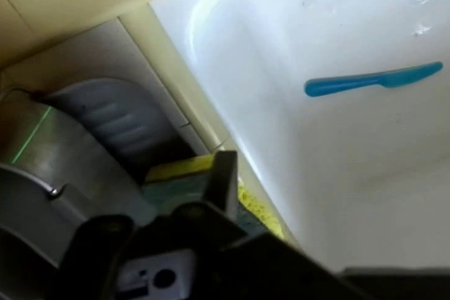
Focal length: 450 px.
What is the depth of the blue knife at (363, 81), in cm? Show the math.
Real size ≈ 16.9 cm
Opposite edges: (304, 90), (439, 71)
Size in the image = √((439 − 304)² + (90 − 71)²) = 136 px
Distance from the camera = focal length × real size ÷ size in the image = 450 × 16.9 ÷ 136 = 55.9 cm
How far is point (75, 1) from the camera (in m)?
0.323
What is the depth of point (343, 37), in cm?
53.6
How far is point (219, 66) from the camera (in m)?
0.420
